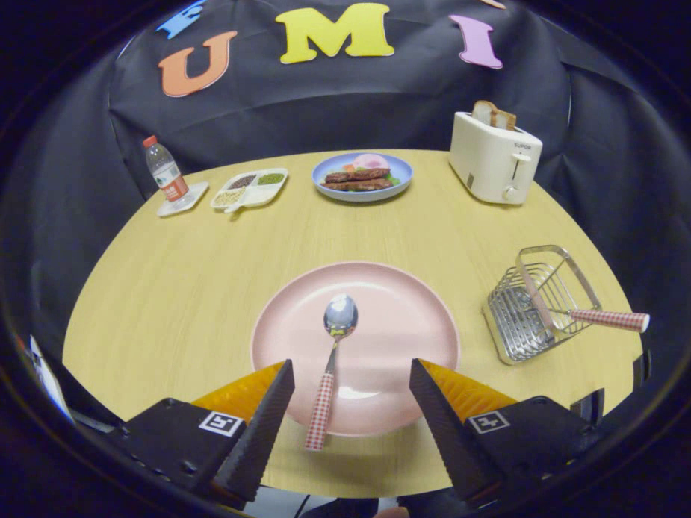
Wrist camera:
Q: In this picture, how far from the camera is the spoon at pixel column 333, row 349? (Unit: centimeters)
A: Looks like 22.2 centimeters.
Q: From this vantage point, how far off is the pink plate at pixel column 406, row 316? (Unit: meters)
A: Around 0.247 meters.
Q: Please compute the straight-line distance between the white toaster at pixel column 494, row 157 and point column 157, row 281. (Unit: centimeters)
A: 62.4 centimeters
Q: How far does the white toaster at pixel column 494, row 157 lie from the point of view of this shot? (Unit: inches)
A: About 12.4 inches.
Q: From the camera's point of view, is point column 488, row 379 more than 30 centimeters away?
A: no
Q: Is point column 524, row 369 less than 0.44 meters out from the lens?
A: yes
